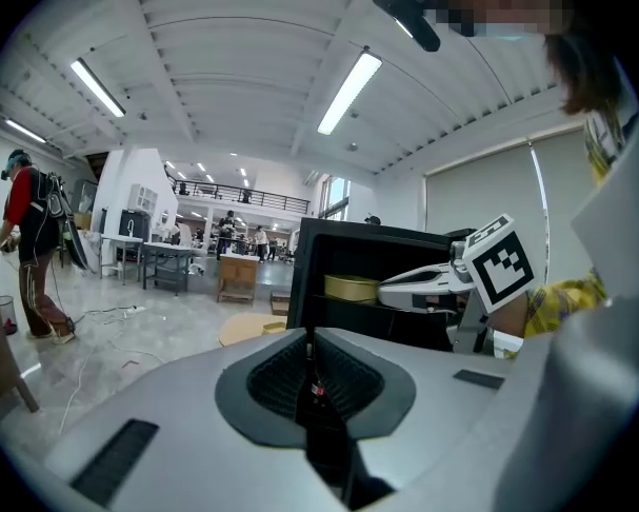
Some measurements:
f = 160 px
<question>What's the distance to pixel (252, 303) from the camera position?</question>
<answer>about 2.47 meters</answer>
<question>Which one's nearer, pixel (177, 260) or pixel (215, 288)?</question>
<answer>pixel (177, 260)</answer>
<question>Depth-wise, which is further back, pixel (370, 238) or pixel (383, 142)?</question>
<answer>pixel (383, 142)</answer>
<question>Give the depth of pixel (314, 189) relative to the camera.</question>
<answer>about 5.03 meters</answer>
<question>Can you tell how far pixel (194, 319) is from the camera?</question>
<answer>about 1.50 meters</answer>
